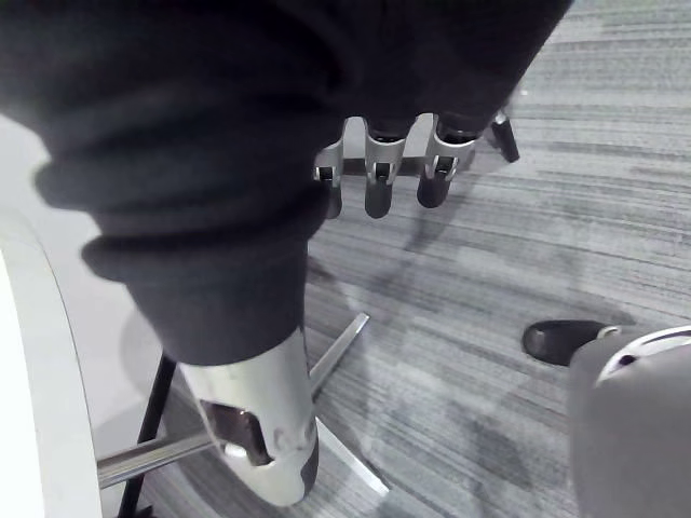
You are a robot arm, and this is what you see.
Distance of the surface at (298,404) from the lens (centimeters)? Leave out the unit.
6
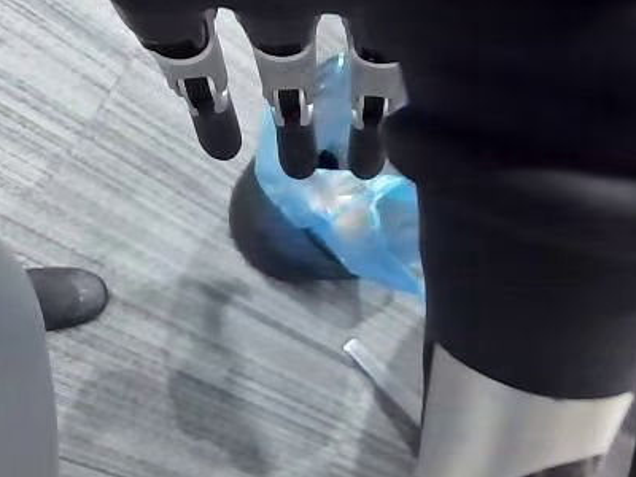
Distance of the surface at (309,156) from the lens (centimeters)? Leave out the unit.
20
